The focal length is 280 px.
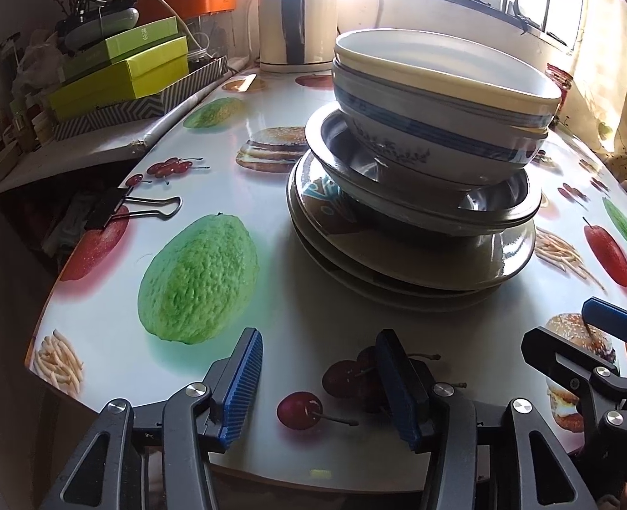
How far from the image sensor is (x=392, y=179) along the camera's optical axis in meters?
0.120

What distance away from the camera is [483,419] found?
0.061 metres

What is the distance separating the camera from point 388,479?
8.5cm

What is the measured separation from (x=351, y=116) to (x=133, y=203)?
189mm

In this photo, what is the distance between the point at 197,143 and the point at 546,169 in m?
0.403

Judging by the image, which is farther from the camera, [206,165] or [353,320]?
[206,165]

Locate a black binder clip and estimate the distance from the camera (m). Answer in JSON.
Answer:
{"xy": [132, 210], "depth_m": 0.190}

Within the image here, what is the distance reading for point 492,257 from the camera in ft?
0.374

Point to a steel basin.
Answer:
[418, 196]

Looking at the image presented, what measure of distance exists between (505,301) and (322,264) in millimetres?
112

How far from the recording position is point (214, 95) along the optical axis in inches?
13.40

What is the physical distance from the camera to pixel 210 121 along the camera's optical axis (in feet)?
0.920

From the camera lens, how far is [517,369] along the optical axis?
4.34 inches

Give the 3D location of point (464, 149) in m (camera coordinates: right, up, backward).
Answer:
(0.053, 0.038, -0.083)

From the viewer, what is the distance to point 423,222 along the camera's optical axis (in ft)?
0.318

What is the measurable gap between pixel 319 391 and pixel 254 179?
158 mm

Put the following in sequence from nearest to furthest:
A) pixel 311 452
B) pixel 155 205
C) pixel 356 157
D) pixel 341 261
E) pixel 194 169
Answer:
pixel 311 452, pixel 341 261, pixel 356 157, pixel 155 205, pixel 194 169

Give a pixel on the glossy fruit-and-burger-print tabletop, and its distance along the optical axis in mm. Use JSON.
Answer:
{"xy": [273, 287], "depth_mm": 145}

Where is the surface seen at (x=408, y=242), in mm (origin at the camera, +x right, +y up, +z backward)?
(43, 6, -121)

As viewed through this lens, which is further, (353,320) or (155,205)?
(155,205)
